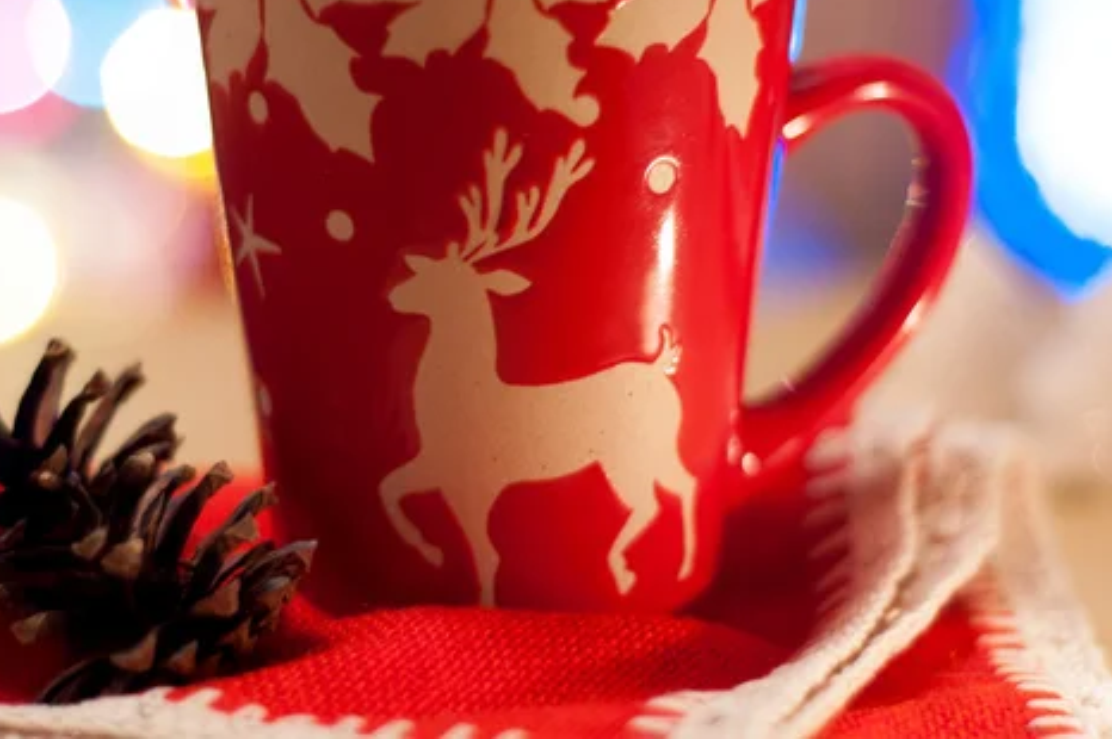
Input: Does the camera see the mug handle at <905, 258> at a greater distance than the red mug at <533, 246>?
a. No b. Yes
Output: b.
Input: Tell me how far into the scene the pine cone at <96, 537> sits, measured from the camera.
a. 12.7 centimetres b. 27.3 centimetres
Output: b.
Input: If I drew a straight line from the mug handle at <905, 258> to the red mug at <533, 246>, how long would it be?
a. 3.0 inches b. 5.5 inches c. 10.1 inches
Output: a.
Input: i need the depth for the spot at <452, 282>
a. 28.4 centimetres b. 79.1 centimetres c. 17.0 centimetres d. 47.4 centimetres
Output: a.
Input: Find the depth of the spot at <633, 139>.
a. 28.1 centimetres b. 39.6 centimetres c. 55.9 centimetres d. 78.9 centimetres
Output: a.
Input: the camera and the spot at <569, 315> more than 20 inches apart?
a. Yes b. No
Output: b.
